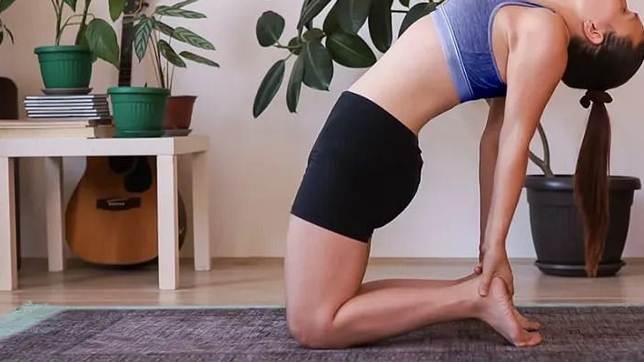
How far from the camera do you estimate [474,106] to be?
12.6 ft

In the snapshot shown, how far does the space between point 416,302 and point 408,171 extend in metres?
0.28

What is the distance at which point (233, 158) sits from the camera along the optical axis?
3.91m

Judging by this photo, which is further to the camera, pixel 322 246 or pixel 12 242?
pixel 12 242

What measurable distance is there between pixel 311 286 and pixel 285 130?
171 centimetres

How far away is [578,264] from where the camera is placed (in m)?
3.45

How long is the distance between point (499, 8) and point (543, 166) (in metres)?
1.41

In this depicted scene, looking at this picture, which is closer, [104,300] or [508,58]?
[508,58]

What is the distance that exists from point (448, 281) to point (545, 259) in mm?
1242

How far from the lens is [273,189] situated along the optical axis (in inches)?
153

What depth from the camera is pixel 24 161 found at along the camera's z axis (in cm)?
395

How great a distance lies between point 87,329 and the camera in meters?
2.55

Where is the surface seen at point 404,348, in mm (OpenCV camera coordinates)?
(177, 359, 2294)

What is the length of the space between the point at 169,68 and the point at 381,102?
5.91 ft

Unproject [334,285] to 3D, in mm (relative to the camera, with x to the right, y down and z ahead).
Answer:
(26, 217, 2223)

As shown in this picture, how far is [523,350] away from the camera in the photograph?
88.7 inches

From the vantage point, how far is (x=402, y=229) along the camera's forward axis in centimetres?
388

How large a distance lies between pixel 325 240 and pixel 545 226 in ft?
4.77

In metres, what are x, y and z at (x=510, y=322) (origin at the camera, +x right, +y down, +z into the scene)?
(0.40, 0.30, 2.26)

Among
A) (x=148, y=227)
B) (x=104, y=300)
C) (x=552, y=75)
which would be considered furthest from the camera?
(x=148, y=227)

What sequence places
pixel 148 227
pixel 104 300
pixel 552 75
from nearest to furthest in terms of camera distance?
pixel 552 75 → pixel 104 300 → pixel 148 227

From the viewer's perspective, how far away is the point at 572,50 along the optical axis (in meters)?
2.26
